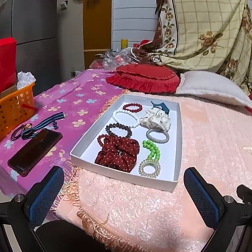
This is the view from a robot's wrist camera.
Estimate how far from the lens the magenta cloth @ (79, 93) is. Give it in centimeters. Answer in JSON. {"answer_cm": 61.8}
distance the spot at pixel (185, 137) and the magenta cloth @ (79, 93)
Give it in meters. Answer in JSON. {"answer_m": 0.484}
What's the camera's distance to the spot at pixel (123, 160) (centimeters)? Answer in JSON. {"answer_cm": 26.1}
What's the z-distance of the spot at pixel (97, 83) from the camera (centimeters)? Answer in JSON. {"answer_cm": 72.3}
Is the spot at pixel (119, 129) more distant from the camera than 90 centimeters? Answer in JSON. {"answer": false}
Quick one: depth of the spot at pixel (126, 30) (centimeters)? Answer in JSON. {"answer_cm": 117.2}
